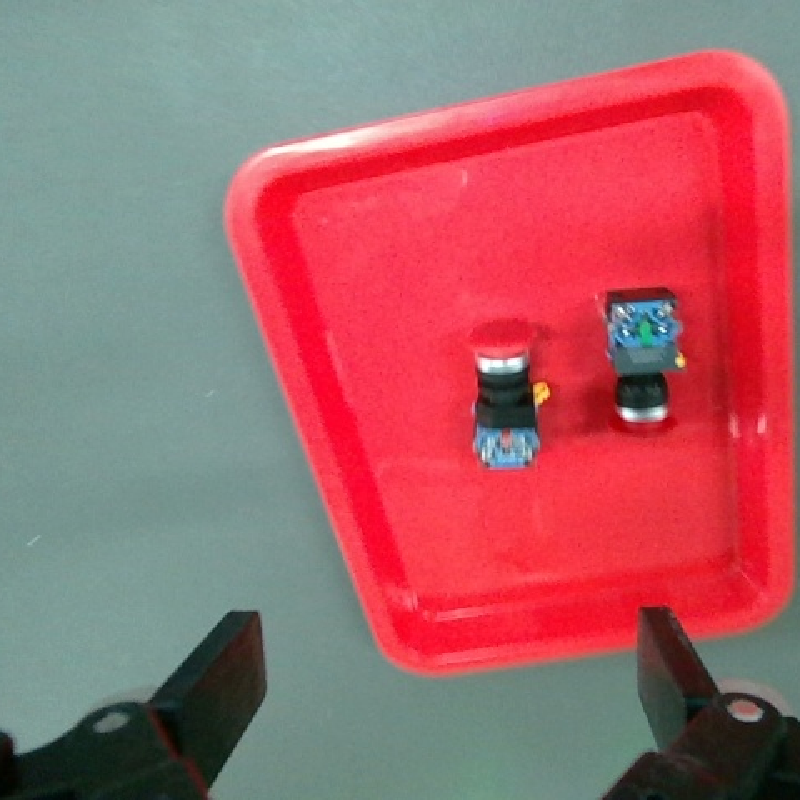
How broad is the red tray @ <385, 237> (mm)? 265 mm.
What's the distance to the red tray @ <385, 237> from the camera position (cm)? 33.8 cm.
